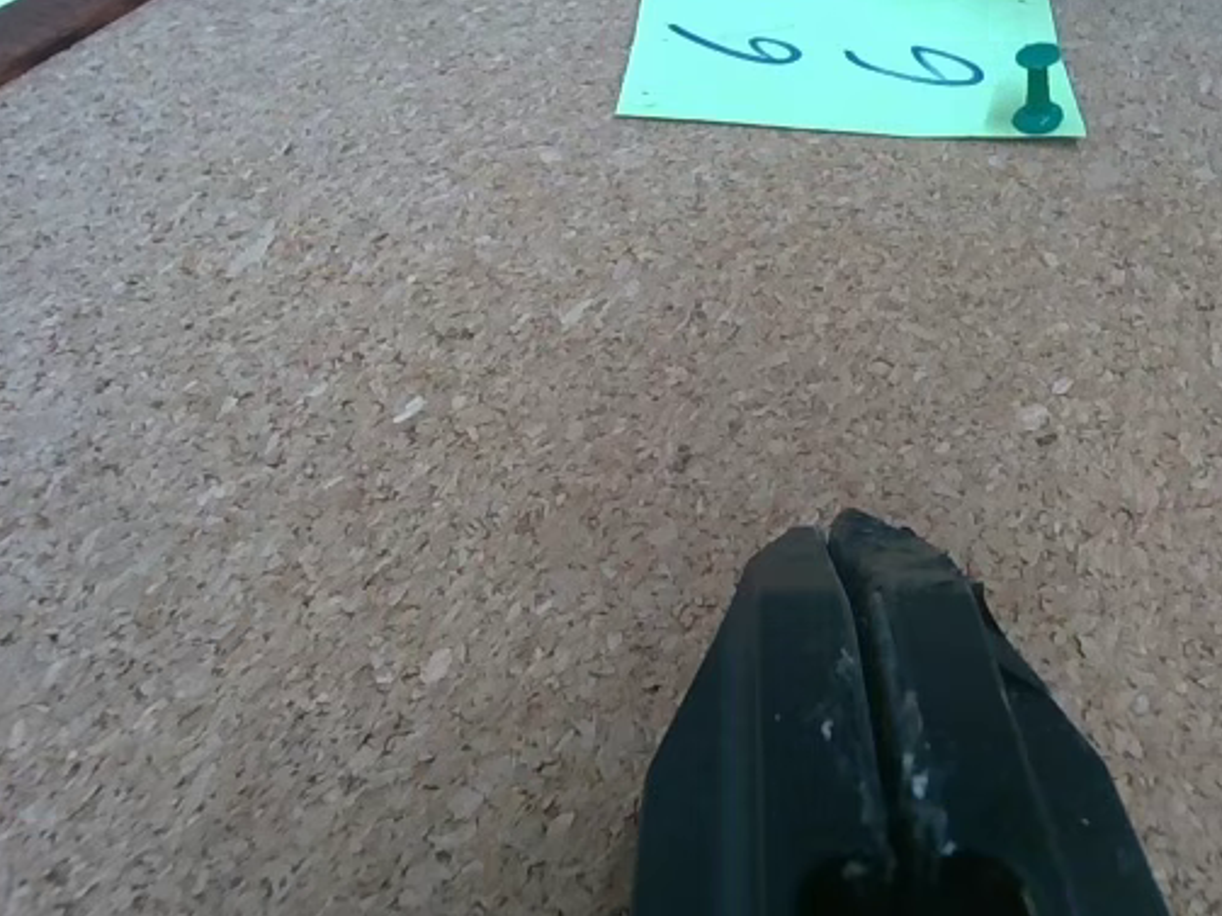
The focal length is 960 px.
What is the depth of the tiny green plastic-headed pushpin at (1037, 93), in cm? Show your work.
True size ≈ 1.4 cm
Edge pixels: (1037, 42), (1037, 134)
Apparent size = 134 - 42 = 92 px
Distance from the camera = focal length · true size / apparent size = 960 · 1.4 / 92 = 14.6 cm
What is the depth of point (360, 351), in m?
0.127
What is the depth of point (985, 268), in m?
0.138
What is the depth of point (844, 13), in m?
0.180
